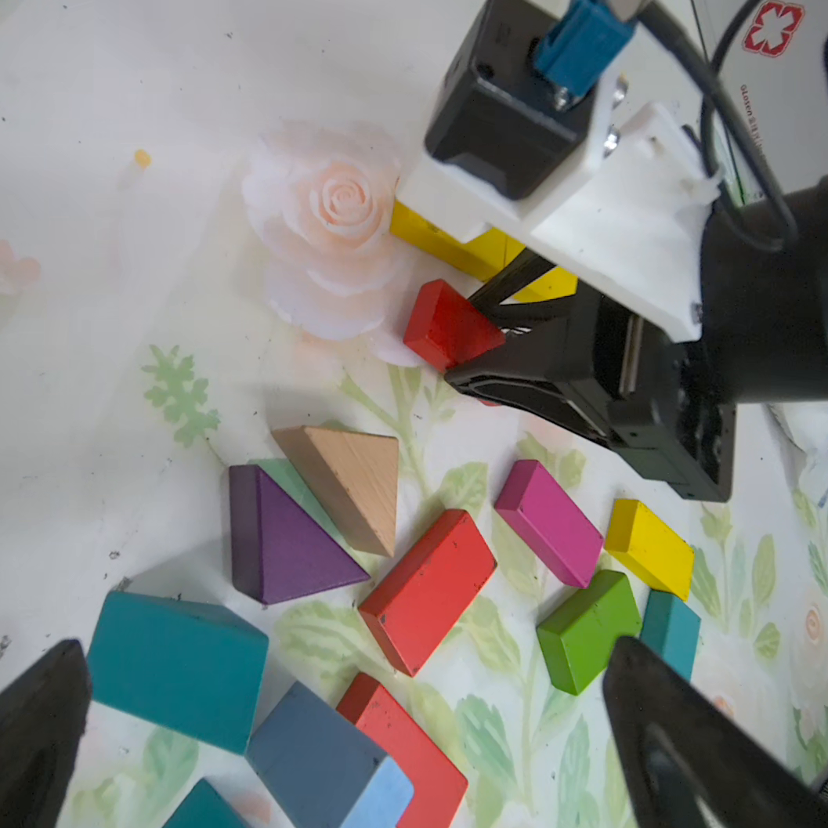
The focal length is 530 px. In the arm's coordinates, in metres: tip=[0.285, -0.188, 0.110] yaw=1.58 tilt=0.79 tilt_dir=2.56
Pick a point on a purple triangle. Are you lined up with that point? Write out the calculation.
Purple triangle: at (284, 554)
Spot straight below the gripper: (205, 572)
Offset right in the picture ≈ 0.018 m
Offset up in the picture ≈ 0.008 m
Picture right, in the arm's axes = (cos(yaw), sin(yaw)) = (cos(1.58), sin(1.58)) = (-0.009, 1.000)
Picture up, in the arm's axes = (-sin(yaw), cos(yaw)) = (-1.000, -0.009)
Move = offset right × picture right + offset up × picture up = 0.018 × (-0.009, 1.000) + 0.008 × (-1.000, -0.009) = (-0.008, 0.018) m
Target = tip + move = (0.285, -0.188) + (-0.008, 0.018) = (0.277, -0.170) m
Length of the move = √((-0.008)² + 0.018²) = 0.01970 m
Lined up (within 0.02 m)? 0.01970 < 0.02, so yes
